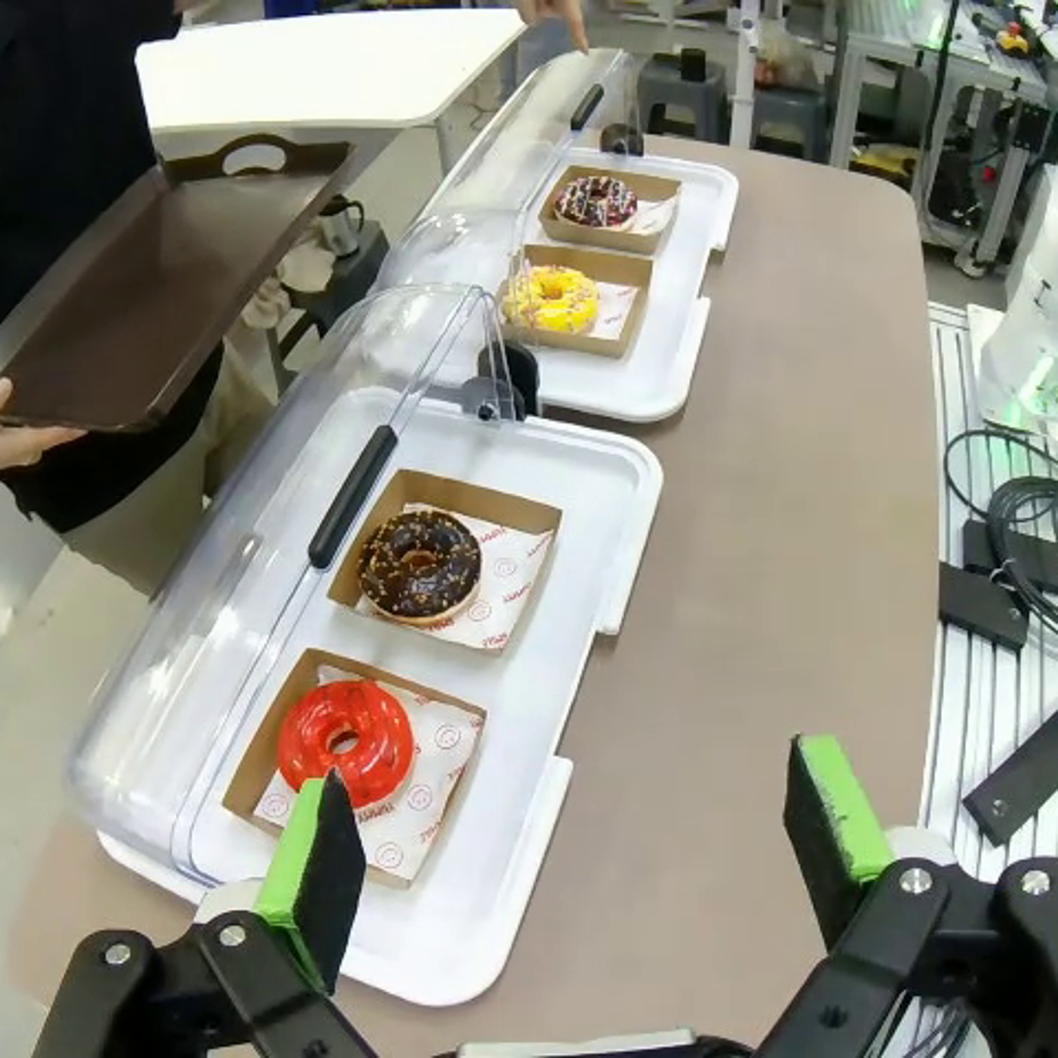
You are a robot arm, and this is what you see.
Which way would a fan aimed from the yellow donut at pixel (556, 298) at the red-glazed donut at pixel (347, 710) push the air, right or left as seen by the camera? left
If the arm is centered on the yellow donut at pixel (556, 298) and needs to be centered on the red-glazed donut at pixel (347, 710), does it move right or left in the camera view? left
